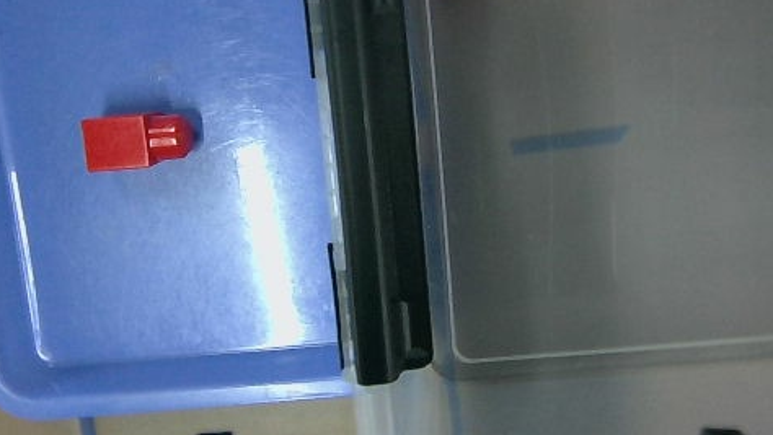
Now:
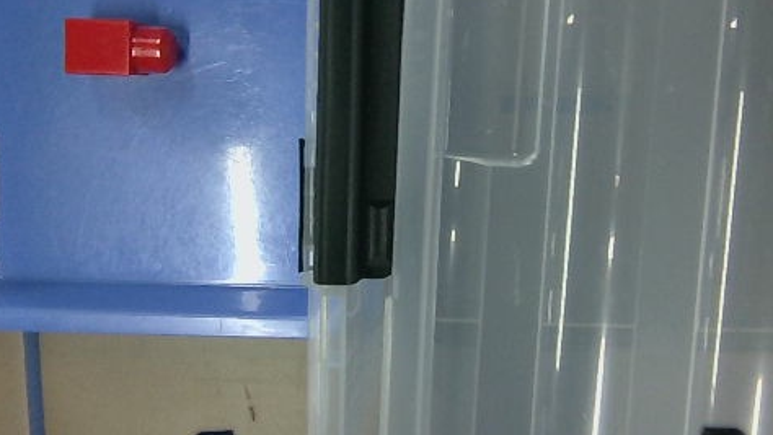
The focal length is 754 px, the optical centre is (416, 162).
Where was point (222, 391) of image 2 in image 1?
out of view
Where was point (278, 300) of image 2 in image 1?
[318, 360]
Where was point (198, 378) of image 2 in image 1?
out of view
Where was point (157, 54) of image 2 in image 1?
[173, 142]
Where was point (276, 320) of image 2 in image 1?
[319, 381]
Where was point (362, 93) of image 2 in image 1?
[382, 199]
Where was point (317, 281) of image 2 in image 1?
[360, 380]
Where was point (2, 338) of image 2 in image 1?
[60, 425]
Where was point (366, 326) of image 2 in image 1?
[410, 412]
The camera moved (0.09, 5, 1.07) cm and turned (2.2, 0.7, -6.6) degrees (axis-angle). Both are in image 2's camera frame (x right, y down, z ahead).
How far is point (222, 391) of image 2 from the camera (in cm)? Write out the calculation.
In image 1: out of view, so can't triangulate
Estimated depth ≈ 47.2 cm
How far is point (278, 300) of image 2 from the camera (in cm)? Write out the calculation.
In image 1: (318, 360)
Lens distortion: small
Without the rotation = (318, 360) rotated by (-2.2, -0.7, 6.6) degrees = (283, 378)
Shift in y = 378 − 300 = 78 px
Pixels from centre = 378 − 162 = 216 px
Depth = (focal length × move down − pixels from centre × move ahead) / shift = (754 × 5 − 216 × 1.07) / 78 = (3770 − 231.12) / 78 = 3538.88 / 78 = 45.4 cm
